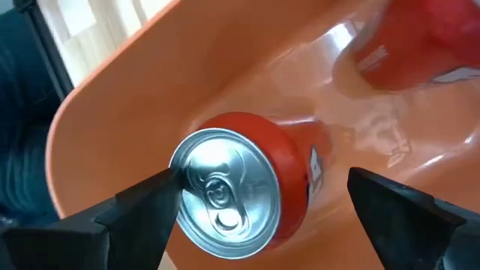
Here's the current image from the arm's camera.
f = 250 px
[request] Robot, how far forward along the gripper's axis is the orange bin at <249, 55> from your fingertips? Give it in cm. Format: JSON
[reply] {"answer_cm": 10.8}
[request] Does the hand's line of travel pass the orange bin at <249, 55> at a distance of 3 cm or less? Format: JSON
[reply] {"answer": false}
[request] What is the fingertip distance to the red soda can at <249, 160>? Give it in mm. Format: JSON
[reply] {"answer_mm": 18}
